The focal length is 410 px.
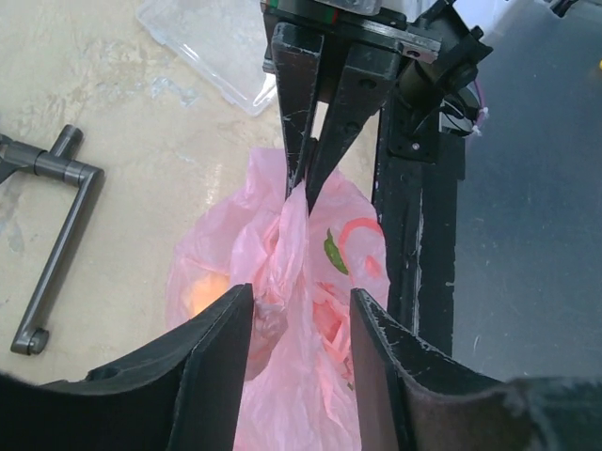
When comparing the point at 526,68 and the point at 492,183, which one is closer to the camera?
the point at 492,183

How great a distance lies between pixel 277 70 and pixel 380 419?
0.154m

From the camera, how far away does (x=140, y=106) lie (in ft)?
1.603

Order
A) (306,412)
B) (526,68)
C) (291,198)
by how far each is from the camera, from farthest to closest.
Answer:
(526,68), (306,412), (291,198)

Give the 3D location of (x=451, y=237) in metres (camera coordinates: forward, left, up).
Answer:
(0.506, -0.193, -0.015)

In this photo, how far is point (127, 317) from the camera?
1.374 feet

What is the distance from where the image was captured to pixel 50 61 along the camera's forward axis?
1.590 ft

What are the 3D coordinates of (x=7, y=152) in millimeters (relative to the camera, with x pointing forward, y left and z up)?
(418, 295, 73)

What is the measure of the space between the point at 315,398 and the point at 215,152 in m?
0.313

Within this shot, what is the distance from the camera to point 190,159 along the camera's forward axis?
481mm

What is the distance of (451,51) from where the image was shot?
431 mm

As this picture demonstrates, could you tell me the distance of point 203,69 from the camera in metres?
0.519

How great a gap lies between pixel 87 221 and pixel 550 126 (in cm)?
64.0

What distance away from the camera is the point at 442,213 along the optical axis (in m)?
0.513

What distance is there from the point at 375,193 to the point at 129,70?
1.104 feet

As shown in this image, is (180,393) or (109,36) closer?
(180,393)

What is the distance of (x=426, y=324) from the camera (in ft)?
1.529
